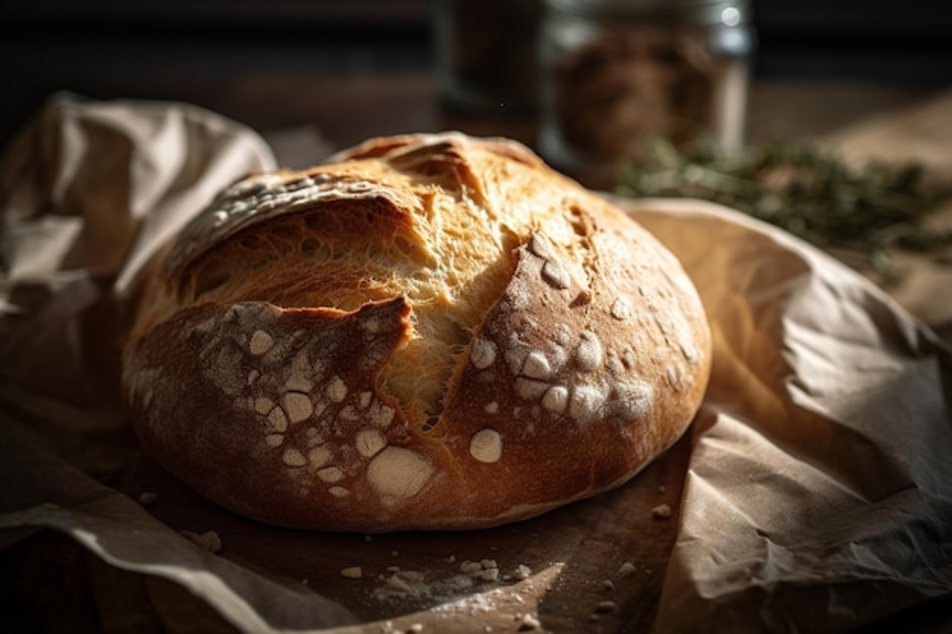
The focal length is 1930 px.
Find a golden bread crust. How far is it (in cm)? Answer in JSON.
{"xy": [411, 342], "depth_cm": 70.6}
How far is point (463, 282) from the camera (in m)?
0.72
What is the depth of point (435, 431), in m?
0.70
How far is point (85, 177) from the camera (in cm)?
94.9
